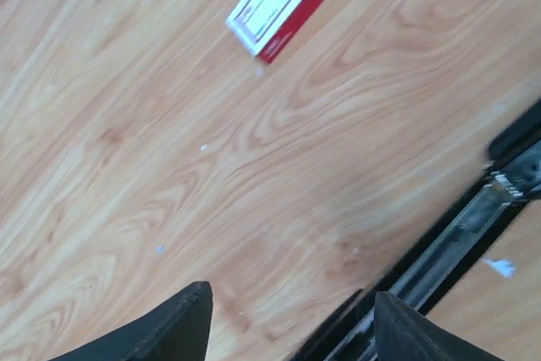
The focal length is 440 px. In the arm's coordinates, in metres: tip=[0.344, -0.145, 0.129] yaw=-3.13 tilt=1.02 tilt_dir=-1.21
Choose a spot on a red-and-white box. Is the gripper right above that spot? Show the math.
Red-and-white box: pixel (279, 2)
Going straight down, the gripper lands at: (389, 287)
Offset right in the picture: about -0.061 m
Offset up in the picture: about 0.171 m
Picture right, in the arm's axes = (cos(yaw), sin(yaw)) = (cos(-3.13), sin(-3.13)) = (-1.000, -0.012)
Picture up, in the arm's axes = (-sin(yaw), cos(yaw)) = (0.012, -1.000)
Move = offset right * picture right + offset up * picture up = -0.061 * (-1.000, -0.012) + 0.171 * (0.012, -1.000) = (0.063, -0.170) m
Goal = tip + move = (0.344, -0.145) + (0.063, -0.170) = (0.407, -0.315) m
Length of the move = sqrt(0.063^2 + (-0.170)^2) = 0.181 m
Lined up (within 0.02 m)? 0.181 >= 0.02, so no
